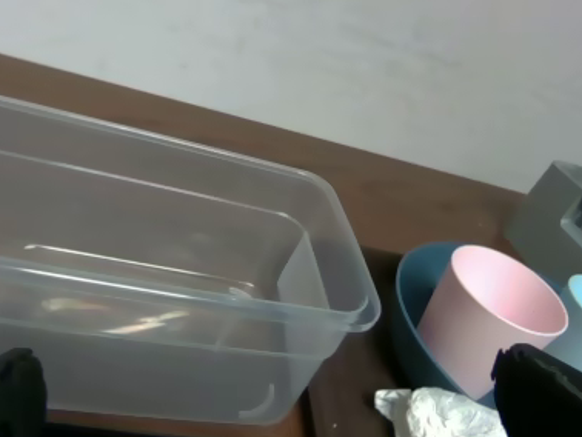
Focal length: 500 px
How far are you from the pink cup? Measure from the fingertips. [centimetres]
23.1 cm
